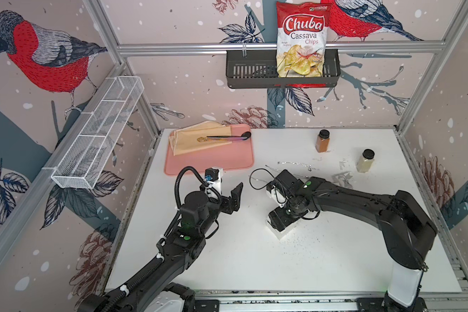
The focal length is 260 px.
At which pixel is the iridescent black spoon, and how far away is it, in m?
(247, 135), 1.189 m
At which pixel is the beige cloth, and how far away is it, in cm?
(183, 140), 118.5 cm
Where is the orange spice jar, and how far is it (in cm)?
(322, 143), 110.4 cm
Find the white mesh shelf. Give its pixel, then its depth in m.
(97, 129), 0.801 m
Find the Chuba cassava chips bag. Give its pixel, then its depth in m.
(302, 27), 0.845 m
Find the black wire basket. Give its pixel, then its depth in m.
(246, 69), 0.955 m
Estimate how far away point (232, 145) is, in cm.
115.7
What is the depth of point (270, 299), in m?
0.78
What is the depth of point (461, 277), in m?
0.83
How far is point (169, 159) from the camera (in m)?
1.12
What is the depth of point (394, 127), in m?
1.26
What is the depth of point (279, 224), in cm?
79.8
